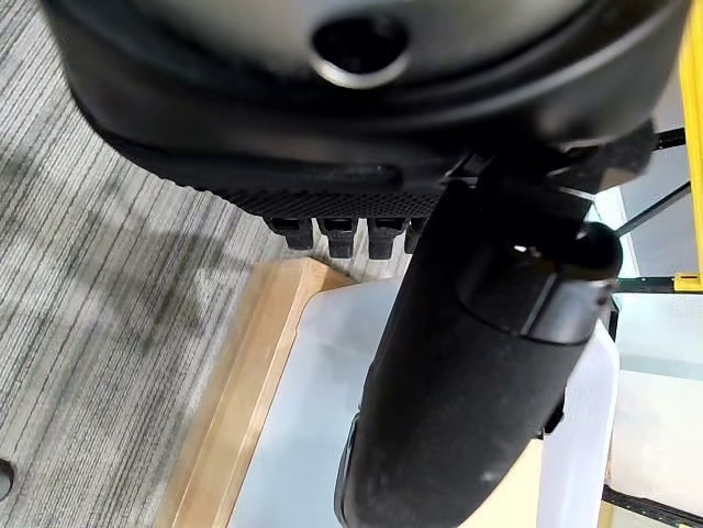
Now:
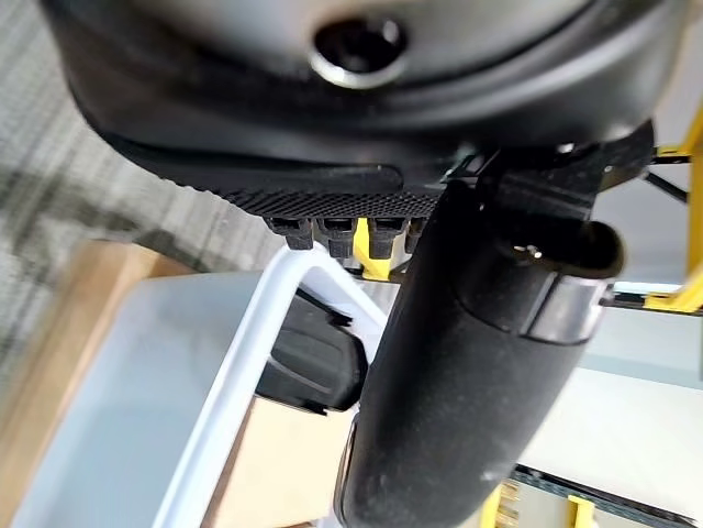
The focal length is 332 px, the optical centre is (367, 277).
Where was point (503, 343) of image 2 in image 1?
on the gripper
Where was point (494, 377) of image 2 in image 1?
on the gripper
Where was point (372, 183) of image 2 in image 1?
on the gripper
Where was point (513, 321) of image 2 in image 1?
on the gripper
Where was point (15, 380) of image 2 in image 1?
[209, 390]
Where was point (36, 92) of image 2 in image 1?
hidden
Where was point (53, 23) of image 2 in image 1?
on the gripper
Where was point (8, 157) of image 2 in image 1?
hidden
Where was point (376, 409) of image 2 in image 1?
on the gripper
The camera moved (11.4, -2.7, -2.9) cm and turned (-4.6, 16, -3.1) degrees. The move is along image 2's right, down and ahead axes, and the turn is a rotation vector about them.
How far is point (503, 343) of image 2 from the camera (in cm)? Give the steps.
In image 1: it moves with the camera, so can't triangulate
Depth by eye ≈ 6.2 cm
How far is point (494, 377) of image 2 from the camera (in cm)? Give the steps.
In image 1: it moves with the camera, so can't triangulate
Depth by eye ≈ 6.5 cm
